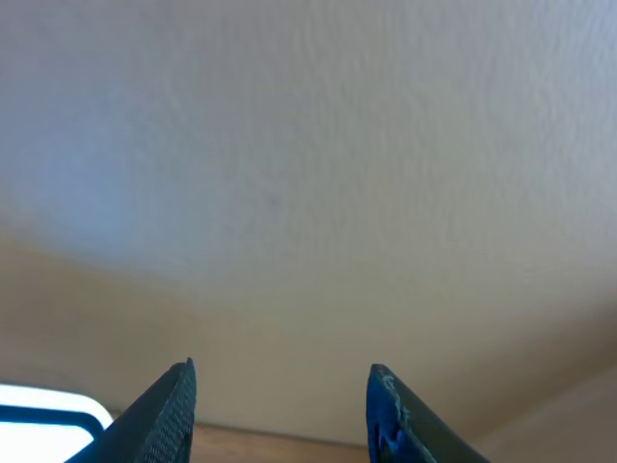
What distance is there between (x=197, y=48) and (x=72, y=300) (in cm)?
14.8

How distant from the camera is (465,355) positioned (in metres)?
0.45

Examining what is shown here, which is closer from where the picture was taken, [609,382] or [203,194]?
[203,194]

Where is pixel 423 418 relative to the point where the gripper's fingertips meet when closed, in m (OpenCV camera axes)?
(0.025, -0.004, -0.026)

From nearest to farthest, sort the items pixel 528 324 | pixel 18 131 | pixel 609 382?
1. pixel 18 131
2. pixel 528 324
3. pixel 609 382

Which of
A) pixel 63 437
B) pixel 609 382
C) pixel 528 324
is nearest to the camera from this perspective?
pixel 63 437

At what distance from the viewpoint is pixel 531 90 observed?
0.21 meters

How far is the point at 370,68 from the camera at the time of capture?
0.17m

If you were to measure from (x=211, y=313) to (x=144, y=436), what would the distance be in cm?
20.0

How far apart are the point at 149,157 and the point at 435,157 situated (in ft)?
0.47

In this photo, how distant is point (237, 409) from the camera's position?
14.30 inches

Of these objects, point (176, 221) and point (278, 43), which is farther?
point (176, 221)

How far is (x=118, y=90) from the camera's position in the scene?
5.69 inches

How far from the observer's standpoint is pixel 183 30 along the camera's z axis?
0.14 m

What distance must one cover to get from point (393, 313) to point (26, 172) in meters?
0.26

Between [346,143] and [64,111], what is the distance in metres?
0.12

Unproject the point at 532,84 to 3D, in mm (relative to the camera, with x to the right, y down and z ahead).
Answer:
(109, -72, 208)

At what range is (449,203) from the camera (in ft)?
0.84

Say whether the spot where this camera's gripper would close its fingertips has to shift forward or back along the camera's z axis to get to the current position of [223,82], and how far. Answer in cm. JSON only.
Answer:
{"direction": "forward", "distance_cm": 6.1}

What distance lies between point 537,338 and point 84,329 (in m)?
0.46

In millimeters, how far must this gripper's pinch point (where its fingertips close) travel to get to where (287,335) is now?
212

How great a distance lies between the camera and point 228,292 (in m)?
0.25

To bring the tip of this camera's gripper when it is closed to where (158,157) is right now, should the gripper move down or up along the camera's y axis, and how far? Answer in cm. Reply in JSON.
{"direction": "up", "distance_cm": 6.5}

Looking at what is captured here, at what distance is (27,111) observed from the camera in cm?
13.9

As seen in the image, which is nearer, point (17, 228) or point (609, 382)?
point (17, 228)

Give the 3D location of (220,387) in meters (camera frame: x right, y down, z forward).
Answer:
(-0.070, 0.124, 0.326)

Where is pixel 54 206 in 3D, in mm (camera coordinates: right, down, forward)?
(-108, -11, 169)
